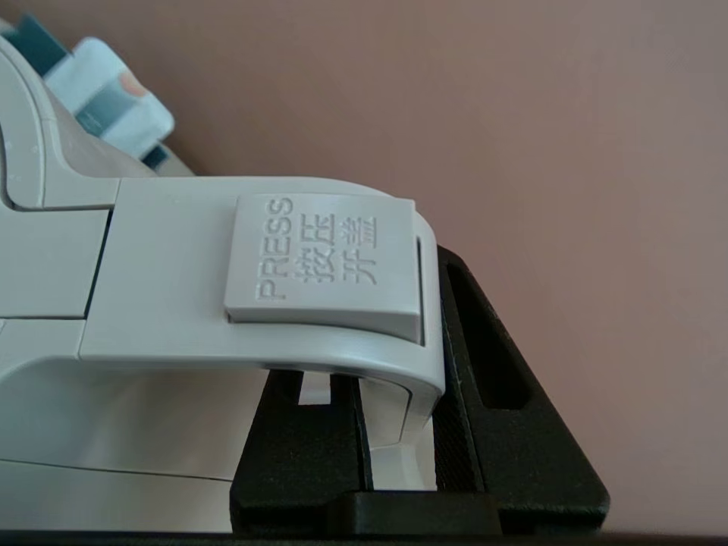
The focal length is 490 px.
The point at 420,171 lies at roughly 36.2 cm from the camera.
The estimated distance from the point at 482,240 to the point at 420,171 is 7.7 cm.
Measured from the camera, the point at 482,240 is 38.9 cm away.
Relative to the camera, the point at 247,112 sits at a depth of 36.6 cm.
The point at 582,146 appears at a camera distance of 31.9 cm.
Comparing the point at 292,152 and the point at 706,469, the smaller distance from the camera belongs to the point at 292,152.
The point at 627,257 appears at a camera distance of 36.6 cm.
